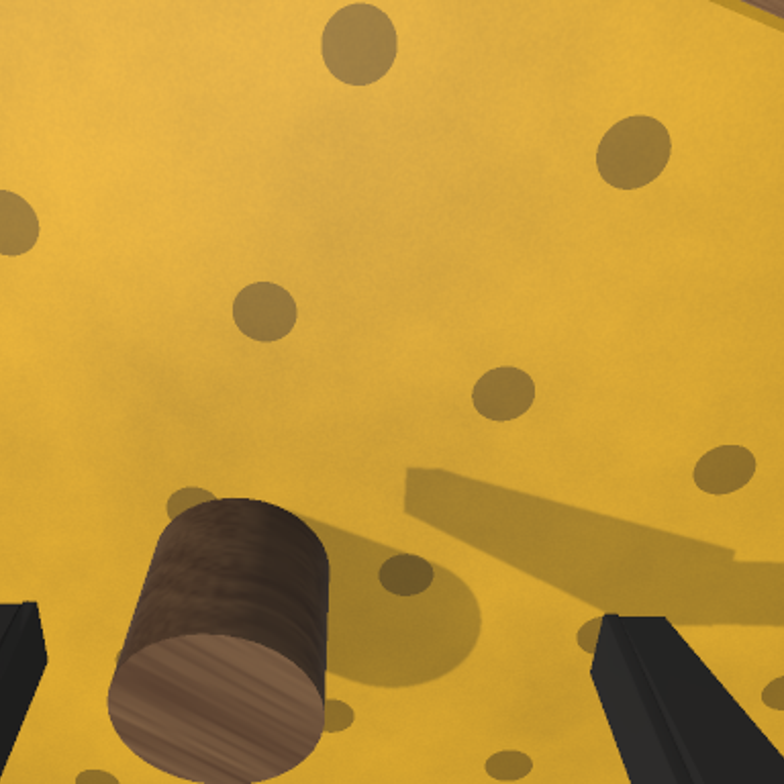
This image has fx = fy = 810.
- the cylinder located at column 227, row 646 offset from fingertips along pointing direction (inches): 1.1
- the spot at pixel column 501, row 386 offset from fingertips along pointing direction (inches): 2.8
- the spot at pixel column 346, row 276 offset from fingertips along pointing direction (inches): 2.8
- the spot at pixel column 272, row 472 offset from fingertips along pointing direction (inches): 2.8
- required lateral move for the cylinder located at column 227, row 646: left
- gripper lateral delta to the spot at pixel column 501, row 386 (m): 0.038 to the right
